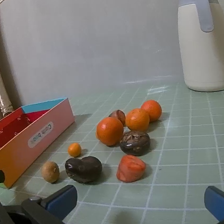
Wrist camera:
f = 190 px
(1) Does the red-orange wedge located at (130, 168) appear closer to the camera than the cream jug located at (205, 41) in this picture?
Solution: Yes
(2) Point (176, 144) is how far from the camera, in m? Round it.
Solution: 0.26 m
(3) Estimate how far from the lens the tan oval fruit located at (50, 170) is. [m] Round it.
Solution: 0.24 m
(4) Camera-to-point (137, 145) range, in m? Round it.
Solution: 0.25 m
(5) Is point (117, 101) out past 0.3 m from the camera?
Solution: Yes
